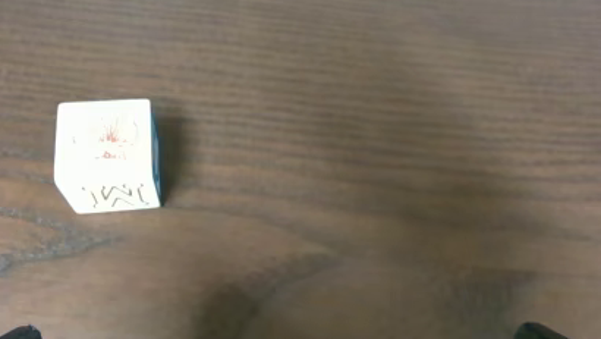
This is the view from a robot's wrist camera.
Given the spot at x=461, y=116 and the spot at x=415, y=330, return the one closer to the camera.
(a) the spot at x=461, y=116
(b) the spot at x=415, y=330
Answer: (b)
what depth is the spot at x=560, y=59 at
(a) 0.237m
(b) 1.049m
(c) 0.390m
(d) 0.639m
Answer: (a)
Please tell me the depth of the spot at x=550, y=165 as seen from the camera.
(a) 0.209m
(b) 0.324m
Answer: (a)
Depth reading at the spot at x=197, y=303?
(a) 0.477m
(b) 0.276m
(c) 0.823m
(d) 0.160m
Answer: (d)
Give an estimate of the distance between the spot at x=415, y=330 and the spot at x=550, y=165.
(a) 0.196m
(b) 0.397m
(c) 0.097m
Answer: (c)
